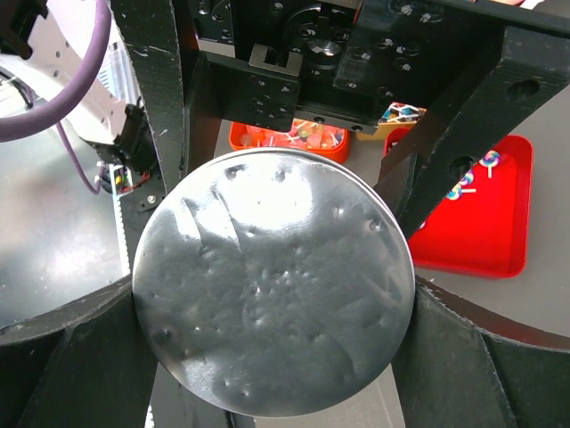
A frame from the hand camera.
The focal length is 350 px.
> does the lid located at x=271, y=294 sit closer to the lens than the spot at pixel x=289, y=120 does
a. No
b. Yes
b
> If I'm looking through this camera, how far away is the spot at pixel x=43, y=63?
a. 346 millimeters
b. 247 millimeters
a
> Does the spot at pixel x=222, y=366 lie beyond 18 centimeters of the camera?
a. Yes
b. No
b
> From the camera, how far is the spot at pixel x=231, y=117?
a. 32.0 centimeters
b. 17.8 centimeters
b
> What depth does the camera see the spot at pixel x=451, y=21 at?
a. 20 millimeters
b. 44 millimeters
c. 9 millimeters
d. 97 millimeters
d
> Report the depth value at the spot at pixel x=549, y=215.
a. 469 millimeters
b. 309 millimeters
a
